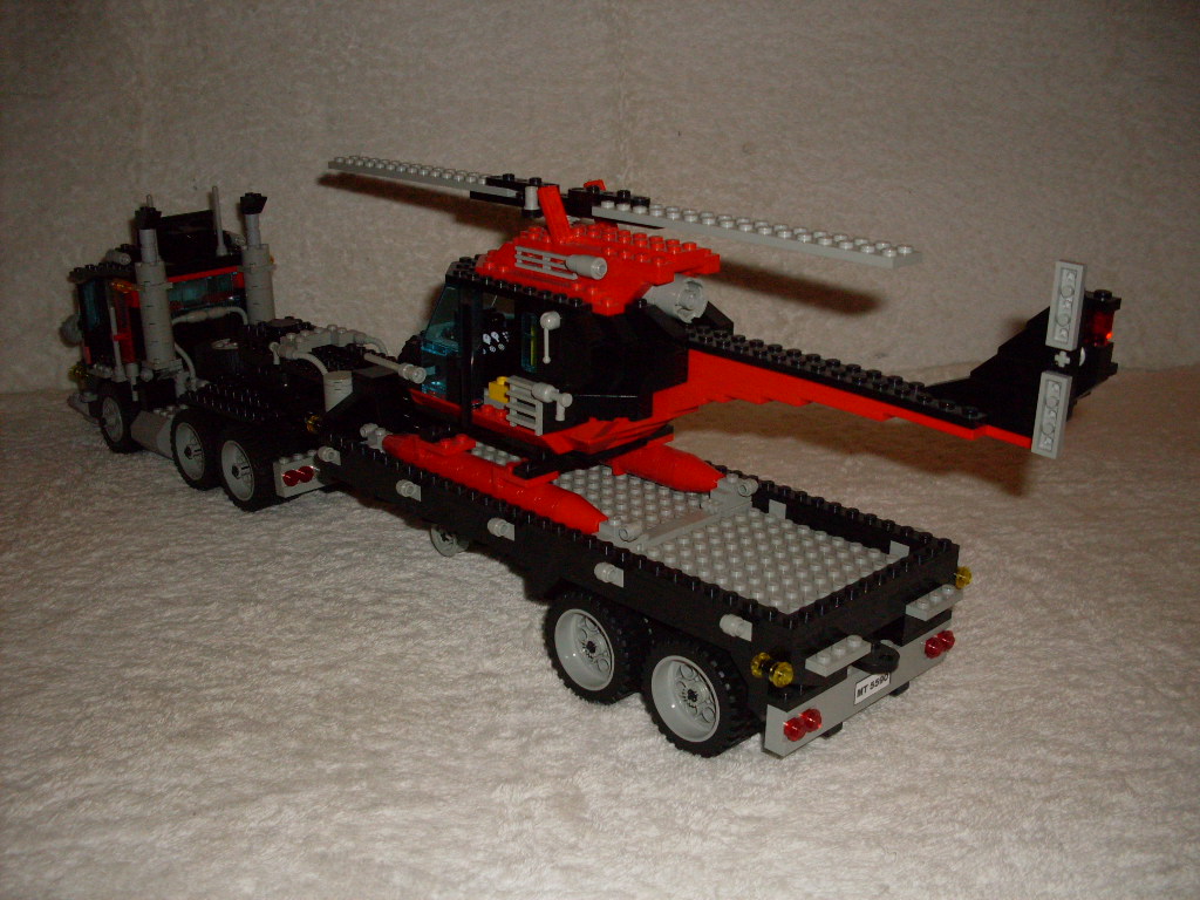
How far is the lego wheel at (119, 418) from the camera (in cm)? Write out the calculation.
Opposite edges: (113, 384), (118, 453)
True span ≈ 3.8 cm
Span in the image = √((118 − 113)² + (453 − 384)²) = 69 px
Focal length ≈ 1320 px
Distance from the camera = focal length × true span ÷ span in the image = 1320 × 3.8 ÷ 69 = 72.7 cm
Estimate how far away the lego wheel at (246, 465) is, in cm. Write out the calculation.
Opposite edges: (240, 430), (250, 512)
True span ≈ 4.0 cm
Span in the image = √((250 − 240)² + (512 − 430)²) = 83 px
Distance from the camera = focal length × true span ÷ span in the image = 1320 × 4.0 ÷ 83 = 63.6 cm
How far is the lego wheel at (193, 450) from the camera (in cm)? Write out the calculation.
Opposite edges: (191, 409), (196, 489)
True span ≈ 4.1 cm
Span in the image = √((196 − 191)² + (489 − 409)²) = 80 px
Distance from the camera = focal length × true span ÷ span in the image = 1320 × 4.1 ÷ 80 = 67.6 cm
